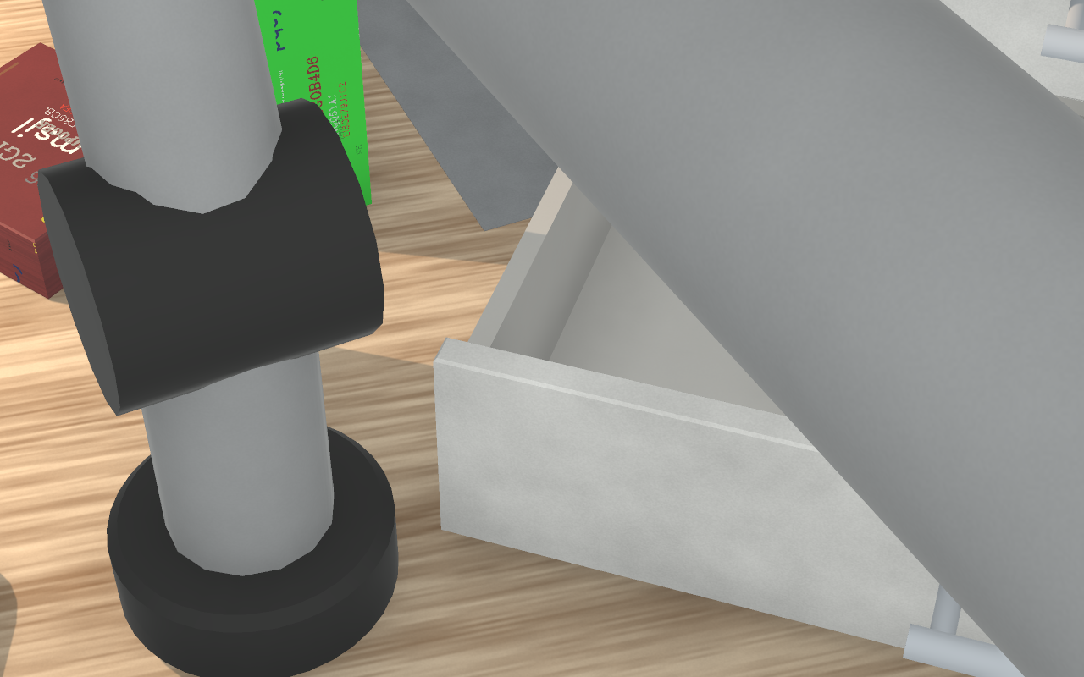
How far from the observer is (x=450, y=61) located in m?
0.870

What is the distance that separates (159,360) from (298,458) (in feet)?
0.263

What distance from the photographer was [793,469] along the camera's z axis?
1.876 ft

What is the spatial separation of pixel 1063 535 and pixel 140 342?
0.341m

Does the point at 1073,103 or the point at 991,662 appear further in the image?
the point at 1073,103

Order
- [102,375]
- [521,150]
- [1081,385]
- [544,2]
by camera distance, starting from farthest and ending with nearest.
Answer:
[521,150] → [102,375] → [544,2] → [1081,385]

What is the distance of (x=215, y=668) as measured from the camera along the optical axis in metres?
0.603

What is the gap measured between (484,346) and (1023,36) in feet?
0.771

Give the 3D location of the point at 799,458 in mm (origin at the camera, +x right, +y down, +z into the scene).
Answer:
(79, 37, 568)

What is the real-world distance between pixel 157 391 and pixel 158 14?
107 millimetres

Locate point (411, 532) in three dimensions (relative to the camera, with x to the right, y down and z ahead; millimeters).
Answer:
(-47, 70, 659)

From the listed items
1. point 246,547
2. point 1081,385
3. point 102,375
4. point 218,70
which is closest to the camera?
point 1081,385

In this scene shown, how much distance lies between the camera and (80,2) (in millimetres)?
483

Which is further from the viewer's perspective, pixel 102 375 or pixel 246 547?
pixel 246 547

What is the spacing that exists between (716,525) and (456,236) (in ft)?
0.741

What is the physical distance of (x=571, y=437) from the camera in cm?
59.5

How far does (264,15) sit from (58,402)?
0.169 m

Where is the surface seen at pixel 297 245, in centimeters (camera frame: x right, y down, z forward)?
(-6.8, -2.6, 51.4)

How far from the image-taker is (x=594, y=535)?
624 millimetres

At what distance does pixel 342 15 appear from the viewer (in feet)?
2.372

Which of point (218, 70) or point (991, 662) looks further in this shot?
point (991, 662)

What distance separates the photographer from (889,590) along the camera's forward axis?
0.595 metres

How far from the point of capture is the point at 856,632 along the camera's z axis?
0.614 meters
